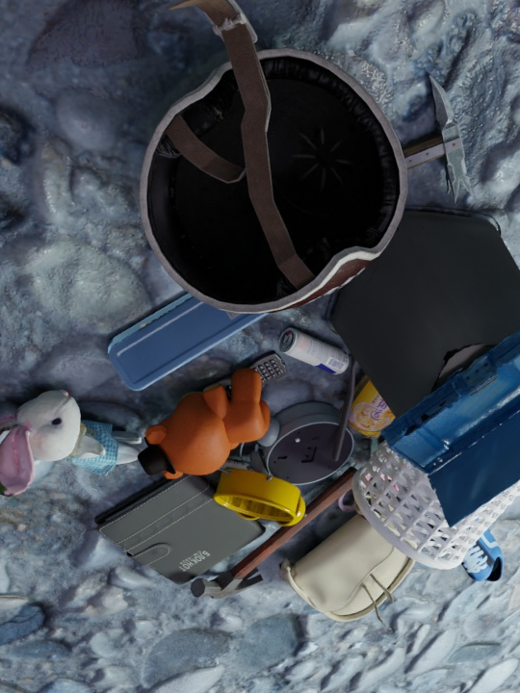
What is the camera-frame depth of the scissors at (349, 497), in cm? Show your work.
Edges: (377, 438), (344, 511)
Real size across the line of sight ≈ 11.9 cm
Size in the image = sqrt((377 - 344)^2 + (511 - 438)^2) = 80 px
Focal length ≈ 880 px
Distance = focal length * real size / size in the image = 880 * 11.9 / 80 = 130.9 cm
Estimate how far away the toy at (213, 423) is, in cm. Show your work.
Edges: (144, 469), (262, 381)
Real size across the line of sight ≈ 17.9 cm
Size in the image = sqrt((262 - 144)^2 + (469 - 381)^2) = 147 px
Distance = focal length * real size / size in the image = 880 * 17.9 / 147 = 107.2 cm
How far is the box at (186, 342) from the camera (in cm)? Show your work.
Edges: (134, 391), (261, 314)
Real size across the line of sight ≈ 16.9 cm
Size in the image = sqrt((261 - 134)^2 + (391 - 314)^2) = 149 px
Distance = focal length * real size / size in the image = 880 * 16.9 / 149 = 99.8 cm
